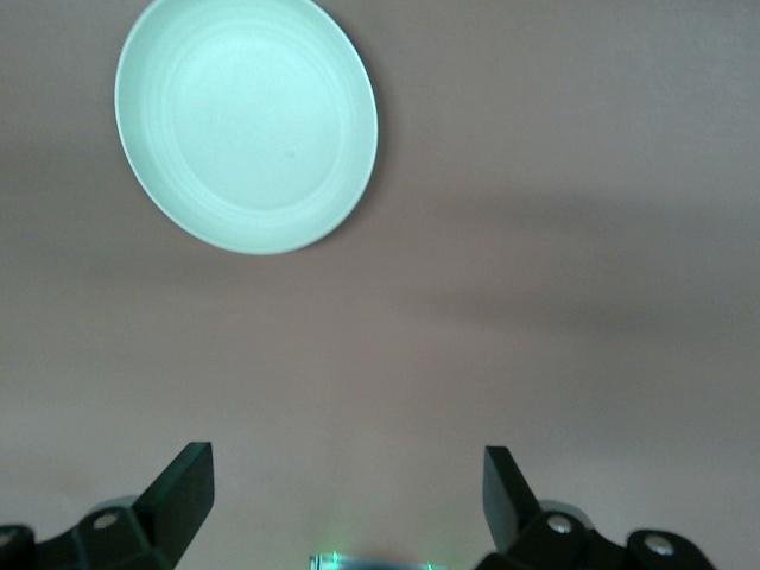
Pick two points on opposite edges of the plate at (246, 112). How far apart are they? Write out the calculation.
True size ~ 22.3 cm
Edge pixels: (118, 127), (377, 127)
Size in the image = 377 - 118 = 259 px
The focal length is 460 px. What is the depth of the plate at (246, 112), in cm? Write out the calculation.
Depth = focal length * true size / size in the image = 460 * 22.3 / 259 = 39.6 cm
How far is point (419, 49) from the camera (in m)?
0.38
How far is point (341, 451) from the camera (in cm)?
54.1
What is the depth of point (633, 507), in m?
0.56
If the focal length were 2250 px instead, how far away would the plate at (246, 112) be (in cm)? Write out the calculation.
Depth = focal length * true size / size in the image = 2250 * 22.3 / 259 = 193.7 cm
